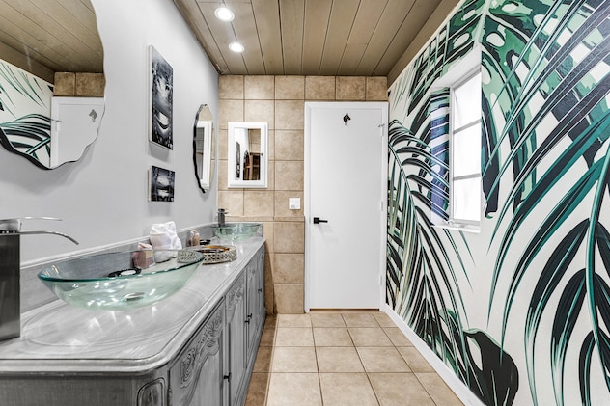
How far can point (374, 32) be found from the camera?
243 centimetres

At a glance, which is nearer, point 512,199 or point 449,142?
point 512,199

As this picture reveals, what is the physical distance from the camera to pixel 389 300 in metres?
3.12

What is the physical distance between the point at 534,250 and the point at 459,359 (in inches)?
36.2

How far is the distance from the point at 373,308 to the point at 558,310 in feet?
7.41

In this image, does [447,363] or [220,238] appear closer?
[447,363]

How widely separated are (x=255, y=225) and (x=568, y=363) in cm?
221

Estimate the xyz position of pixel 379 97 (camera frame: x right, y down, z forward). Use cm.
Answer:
(79, -112, 327)

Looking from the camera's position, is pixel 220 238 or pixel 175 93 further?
pixel 220 238

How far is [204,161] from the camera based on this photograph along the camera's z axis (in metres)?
2.67

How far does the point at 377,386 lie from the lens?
1.97 meters

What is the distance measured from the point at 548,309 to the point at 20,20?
6.73 feet

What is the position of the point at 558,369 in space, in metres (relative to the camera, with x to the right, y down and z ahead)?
(0.94, 0.62, 1.14)

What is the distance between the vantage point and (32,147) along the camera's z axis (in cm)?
96

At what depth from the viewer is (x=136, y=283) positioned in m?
0.81

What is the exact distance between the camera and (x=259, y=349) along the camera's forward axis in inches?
95.2

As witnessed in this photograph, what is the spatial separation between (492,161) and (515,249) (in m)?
0.45

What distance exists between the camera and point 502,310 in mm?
1445

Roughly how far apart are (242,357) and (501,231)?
1.49 metres

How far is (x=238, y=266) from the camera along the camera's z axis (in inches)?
62.5

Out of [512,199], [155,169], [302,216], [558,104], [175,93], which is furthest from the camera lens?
[302,216]

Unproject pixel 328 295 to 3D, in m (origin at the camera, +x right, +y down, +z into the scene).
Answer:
(0.25, 0.99, 3.28)

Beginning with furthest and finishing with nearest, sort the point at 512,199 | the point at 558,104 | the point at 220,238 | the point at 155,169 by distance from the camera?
the point at 220,238, the point at 155,169, the point at 512,199, the point at 558,104
